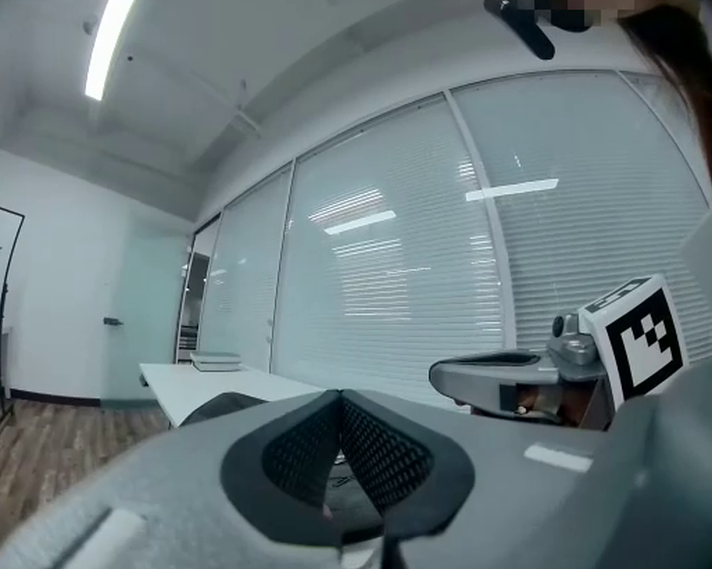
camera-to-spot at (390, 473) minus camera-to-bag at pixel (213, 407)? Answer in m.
-0.24m
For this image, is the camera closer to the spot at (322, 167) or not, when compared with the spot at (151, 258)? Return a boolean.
True
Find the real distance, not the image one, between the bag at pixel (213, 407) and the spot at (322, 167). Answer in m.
1.39m
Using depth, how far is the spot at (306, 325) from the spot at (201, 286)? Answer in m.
2.32m
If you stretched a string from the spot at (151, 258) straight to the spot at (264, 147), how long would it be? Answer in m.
1.93m
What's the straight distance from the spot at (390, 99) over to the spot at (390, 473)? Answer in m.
1.71m
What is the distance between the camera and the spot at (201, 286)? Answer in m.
2.42m
